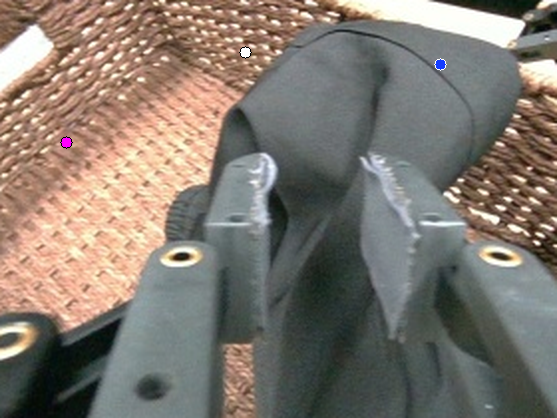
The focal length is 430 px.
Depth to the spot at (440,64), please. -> Its depth is about 14.8cm.
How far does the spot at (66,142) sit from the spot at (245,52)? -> About 16.0cm.
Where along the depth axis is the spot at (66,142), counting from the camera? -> Roughly 34.7cm.
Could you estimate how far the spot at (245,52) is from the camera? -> The depth is 31.9cm.
